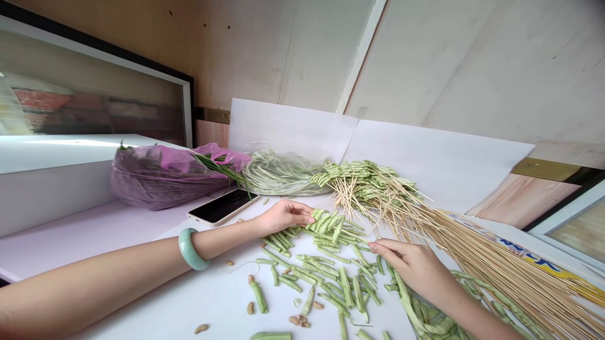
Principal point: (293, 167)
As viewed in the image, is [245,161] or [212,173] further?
[245,161]

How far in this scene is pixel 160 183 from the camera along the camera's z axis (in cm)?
27.7

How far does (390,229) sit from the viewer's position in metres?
0.379

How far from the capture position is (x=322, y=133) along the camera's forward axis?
581mm

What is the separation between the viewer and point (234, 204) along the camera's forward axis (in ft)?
1.686

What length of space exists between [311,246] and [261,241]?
0.319ft

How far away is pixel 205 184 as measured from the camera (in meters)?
0.359

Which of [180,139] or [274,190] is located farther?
[180,139]

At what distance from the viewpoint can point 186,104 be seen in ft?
1.980

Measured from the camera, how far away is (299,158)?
1.755 feet

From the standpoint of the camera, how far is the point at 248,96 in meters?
0.601

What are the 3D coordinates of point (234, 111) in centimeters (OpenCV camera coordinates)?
(-24.8, -31.3, 61.8)

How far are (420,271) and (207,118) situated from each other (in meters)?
0.923

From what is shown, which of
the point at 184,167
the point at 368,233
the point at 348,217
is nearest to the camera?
the point at 184,167

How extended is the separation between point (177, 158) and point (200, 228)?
0.180 m

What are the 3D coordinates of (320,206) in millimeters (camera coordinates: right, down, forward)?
(77, 149, 419)

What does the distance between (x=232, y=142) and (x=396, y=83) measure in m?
0.675

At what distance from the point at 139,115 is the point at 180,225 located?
1.887 feet

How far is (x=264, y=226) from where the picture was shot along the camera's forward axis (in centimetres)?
24.2

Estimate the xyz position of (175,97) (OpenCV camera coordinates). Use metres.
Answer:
(-0.462, -0.369, 0.576)

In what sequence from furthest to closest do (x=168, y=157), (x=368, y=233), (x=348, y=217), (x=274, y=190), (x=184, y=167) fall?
(x=274, y=190) > (x=348, y=217) > (x=368, y=233) > (x=184, y=167) > (x=168, y=157)

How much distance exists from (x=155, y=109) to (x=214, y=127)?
205 millimetres

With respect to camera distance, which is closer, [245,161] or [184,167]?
[184,167]
